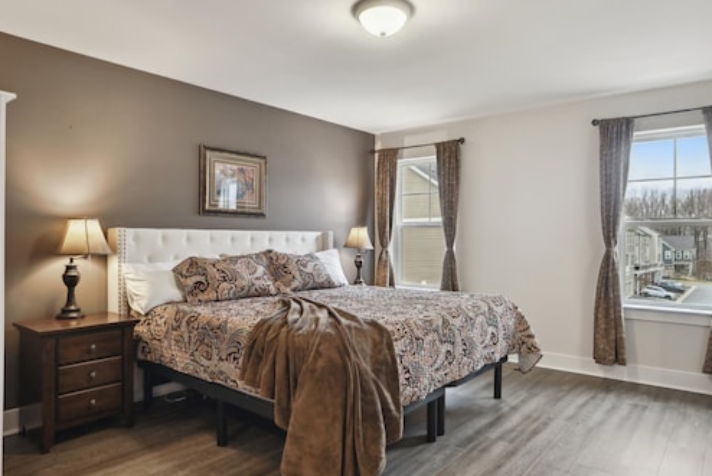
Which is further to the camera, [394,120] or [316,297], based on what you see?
[394,120]

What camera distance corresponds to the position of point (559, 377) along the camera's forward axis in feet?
13.7

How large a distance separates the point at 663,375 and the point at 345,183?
12.2 ft

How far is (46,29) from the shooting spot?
3.15 m

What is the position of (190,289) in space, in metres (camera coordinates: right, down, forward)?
(-1.18, 0.37, 3.46)

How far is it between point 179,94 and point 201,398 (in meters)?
2.49

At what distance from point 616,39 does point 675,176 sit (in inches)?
58.5

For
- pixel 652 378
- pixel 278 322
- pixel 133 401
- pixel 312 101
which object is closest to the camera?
pixel 278 322

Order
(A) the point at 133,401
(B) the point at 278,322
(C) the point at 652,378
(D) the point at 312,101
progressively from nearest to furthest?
(B) the point at 278,322
(A) the point at 133,401
(C) the point at 652,378
(D) the point at 312,101

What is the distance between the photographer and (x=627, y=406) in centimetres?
336

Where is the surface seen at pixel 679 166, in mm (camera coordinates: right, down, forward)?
(2717, -597, 3851)

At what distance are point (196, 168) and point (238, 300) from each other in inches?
53.3

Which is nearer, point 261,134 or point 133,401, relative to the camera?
point 133,401

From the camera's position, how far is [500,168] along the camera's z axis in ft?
15.9

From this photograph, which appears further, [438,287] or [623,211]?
[438,287]

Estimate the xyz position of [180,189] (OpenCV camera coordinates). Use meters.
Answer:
(-1.46, -0.40, 4.10)

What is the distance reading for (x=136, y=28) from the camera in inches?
122

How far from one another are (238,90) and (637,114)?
3490mm

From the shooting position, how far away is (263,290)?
376 cm

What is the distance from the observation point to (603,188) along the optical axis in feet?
13.4

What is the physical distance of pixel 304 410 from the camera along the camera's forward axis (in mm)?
2016

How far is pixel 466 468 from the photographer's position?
2474mm

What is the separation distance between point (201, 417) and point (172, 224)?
159 centimetres
